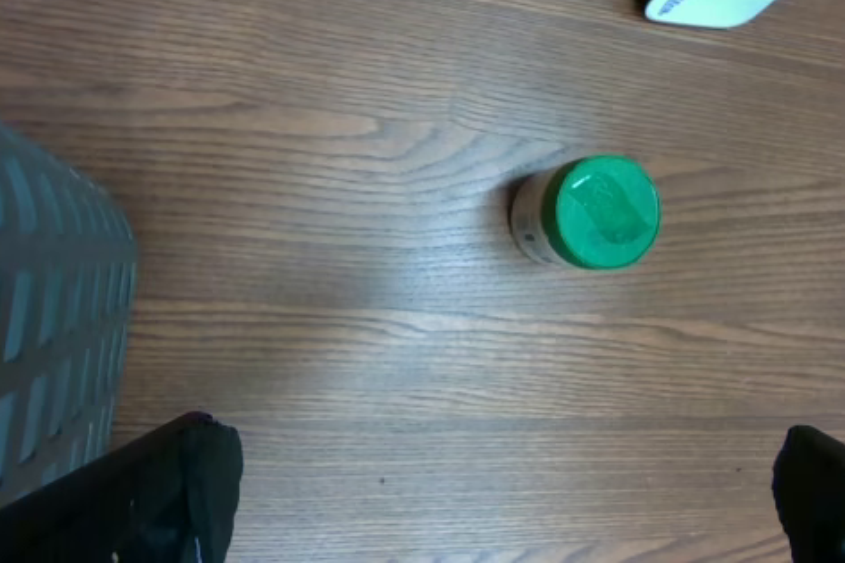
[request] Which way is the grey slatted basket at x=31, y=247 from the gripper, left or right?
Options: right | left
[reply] left
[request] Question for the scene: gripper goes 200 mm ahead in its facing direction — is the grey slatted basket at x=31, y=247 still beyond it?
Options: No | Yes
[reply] No
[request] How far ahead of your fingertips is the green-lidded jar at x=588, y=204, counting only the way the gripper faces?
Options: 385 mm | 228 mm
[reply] 228 mm
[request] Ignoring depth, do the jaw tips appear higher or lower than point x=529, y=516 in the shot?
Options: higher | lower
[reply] higher
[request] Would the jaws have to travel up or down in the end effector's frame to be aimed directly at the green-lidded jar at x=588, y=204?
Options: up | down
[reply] down
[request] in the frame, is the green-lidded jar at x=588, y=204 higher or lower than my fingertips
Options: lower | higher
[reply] higher
